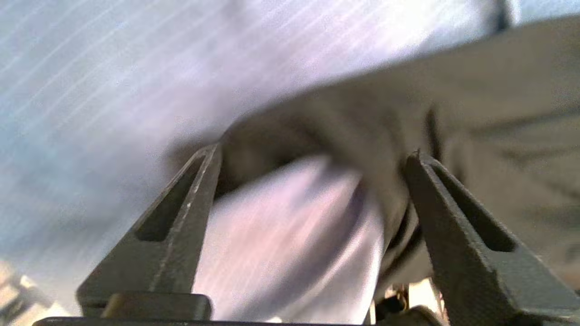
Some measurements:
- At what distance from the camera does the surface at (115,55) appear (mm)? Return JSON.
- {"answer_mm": 123}
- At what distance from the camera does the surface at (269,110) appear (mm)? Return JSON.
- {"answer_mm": 147}
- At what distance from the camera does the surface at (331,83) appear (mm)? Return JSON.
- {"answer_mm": 159}
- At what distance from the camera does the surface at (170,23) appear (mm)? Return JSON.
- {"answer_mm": 128}
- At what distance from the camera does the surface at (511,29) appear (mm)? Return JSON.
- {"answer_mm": 191}
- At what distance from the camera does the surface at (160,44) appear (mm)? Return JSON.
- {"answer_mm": 127}
